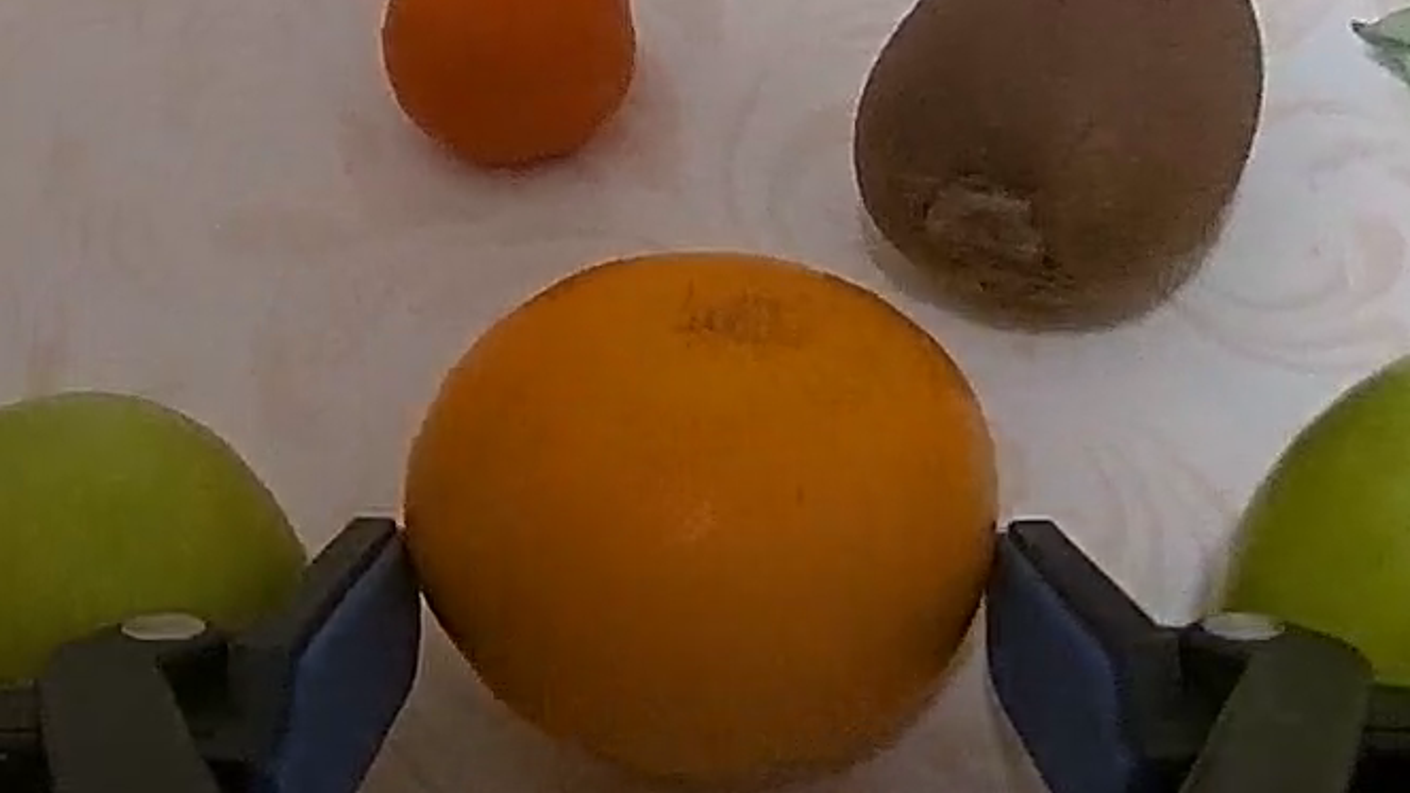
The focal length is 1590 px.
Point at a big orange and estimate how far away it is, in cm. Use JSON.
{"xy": [698, 515], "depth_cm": 11.8}
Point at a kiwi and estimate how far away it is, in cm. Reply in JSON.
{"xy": [1060, 122], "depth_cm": 18.2}
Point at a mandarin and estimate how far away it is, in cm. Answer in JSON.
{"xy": [507, 37], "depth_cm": 21.7}
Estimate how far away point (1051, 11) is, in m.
0.19
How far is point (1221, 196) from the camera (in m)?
0.18
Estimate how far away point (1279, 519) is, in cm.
13.6
